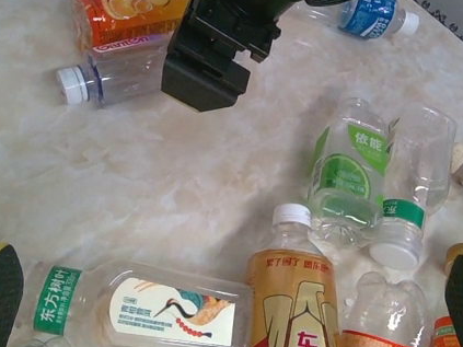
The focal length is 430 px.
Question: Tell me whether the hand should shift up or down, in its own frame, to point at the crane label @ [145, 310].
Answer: down

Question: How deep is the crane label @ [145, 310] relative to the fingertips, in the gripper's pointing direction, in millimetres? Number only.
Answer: 111

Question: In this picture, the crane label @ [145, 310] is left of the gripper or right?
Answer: left

